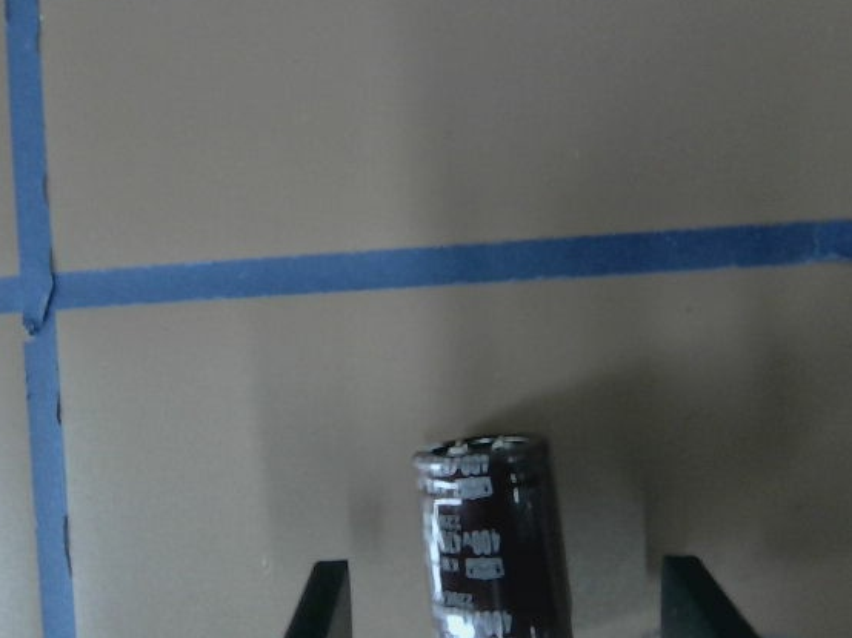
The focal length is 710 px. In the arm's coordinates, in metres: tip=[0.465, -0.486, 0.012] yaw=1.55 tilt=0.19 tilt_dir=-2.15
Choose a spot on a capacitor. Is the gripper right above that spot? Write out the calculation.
Capacitor: at (495, 557)
Where the gripper would land: (502, 591)
Gap right in the picture ~ 0.000 m
Gap up in the picture ~ 0.014 m
Picture right, in the arm's axes = (cos(yaw), sin(yaw)) = (cos(1.55), sin(1.55)) = (0.021, 1.000)
Picture up, in the arm's axes = (-sin(yaw), cos(yaw)) = (-1.000, 0.021)
Move = gap right * picture right + gap up * picture up = 0.000 * (0.021, 1.000) + 0.014 * (-1.000, 0.021) = (-0.014, 0.000) m
Target = tip + move = (0.465, -0.486) + (-0.014, 0.000) = (0.451, -0.486) m
Distance to move = sqrt((-0.014)**2 + 0.000**2) = 0.014 m
Lined up (within 0.02 m)? 0.014 < 0.02, so yes
